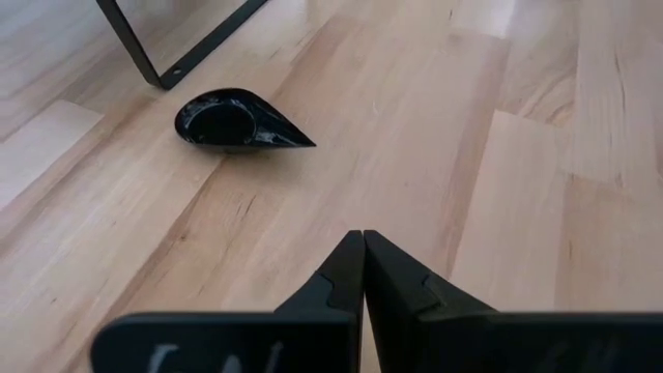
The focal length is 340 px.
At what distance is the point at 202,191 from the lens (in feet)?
0.617

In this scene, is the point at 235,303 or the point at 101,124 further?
the point at 101,124

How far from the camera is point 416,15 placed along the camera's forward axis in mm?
276

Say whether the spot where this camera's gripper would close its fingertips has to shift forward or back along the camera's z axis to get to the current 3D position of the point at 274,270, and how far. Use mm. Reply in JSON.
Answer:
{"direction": "forward", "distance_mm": 54}

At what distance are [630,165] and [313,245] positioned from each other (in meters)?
0.189

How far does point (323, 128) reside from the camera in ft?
0.692

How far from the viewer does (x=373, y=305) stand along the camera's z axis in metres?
0.087

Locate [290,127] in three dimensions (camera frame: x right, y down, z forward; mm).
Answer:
(-23, -34, 181)

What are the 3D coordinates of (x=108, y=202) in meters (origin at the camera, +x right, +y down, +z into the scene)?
(-0.126, 0.007, 0.185)

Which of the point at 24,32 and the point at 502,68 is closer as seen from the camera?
the point at 502,68

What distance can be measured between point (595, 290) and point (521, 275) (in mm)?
33

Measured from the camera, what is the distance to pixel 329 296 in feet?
0.207

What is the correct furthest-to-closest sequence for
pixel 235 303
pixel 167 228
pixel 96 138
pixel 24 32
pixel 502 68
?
pixel 24 32
pixel 502 68
pixel 96 138
pixel 167 228
pixel 235 303

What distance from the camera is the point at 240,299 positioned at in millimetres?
156

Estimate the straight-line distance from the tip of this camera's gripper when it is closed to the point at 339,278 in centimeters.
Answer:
3.9

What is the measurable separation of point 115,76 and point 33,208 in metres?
0.110

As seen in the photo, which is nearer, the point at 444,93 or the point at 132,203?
the point at 132,203

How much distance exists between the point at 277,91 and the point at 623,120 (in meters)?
0.225

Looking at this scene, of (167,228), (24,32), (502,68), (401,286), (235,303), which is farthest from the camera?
(24,32)

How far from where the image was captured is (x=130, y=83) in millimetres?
238

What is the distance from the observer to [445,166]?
0.194 meters

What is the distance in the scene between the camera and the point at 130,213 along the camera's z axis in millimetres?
181

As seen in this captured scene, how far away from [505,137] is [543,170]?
29 millimetres

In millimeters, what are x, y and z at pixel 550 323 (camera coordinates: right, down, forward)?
(22, 14, 34)

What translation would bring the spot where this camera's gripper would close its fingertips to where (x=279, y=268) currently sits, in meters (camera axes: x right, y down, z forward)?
(-0.037, 0.019, 0.054)

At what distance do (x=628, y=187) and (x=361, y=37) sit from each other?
20.0 centimetres

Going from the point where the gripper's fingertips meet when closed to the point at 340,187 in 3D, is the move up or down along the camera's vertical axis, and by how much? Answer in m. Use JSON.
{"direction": "up", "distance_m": 0.021}
